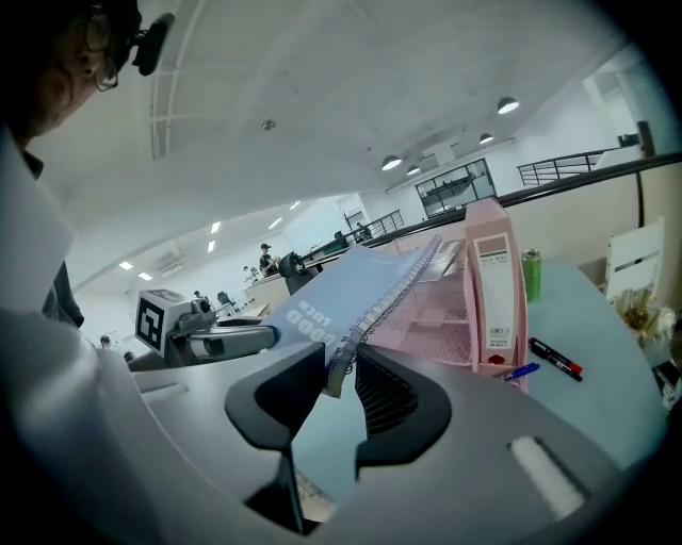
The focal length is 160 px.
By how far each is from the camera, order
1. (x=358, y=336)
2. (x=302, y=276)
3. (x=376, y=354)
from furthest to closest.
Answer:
1. (x=302, y=276)
2. (x=358, y=336)
3. (x=376, y=354)

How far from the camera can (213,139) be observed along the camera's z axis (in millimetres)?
1694

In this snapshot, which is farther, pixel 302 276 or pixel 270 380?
pixel 302 276

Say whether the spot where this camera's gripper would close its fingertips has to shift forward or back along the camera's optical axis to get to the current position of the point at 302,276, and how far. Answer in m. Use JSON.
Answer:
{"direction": "forward", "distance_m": 0.930}

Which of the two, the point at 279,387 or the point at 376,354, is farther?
the point at 376,354

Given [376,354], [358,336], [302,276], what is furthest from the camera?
[302,276]

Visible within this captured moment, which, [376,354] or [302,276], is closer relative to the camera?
[376,354]

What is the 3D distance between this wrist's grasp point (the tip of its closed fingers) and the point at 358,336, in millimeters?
18

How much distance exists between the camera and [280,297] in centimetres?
164.6

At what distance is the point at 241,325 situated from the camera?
7.89 inches

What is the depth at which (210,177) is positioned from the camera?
1874mm

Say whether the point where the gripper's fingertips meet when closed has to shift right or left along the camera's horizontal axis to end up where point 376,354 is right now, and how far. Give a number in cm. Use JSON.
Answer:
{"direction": "right", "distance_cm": 2.7}

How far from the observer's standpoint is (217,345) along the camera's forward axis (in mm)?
139

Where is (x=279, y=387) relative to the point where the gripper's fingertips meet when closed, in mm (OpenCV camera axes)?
(-22, 4, -45)

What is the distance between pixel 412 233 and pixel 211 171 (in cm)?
295.6

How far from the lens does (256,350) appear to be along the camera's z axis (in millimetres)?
153

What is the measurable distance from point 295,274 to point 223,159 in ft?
8.412

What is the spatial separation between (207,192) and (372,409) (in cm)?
302.6

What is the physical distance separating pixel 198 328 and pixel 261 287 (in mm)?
1981

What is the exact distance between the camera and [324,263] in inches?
43.18

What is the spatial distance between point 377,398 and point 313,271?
1.089 m

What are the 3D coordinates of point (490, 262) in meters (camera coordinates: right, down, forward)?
(0.186, -0.004, 0.158)

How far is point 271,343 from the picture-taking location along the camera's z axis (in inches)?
6.31

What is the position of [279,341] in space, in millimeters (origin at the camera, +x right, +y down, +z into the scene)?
(-71, 86, 164)

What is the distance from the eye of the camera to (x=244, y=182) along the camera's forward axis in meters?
2.311

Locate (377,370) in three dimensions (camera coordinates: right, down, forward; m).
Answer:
(0.019, 0.058, 0.077)
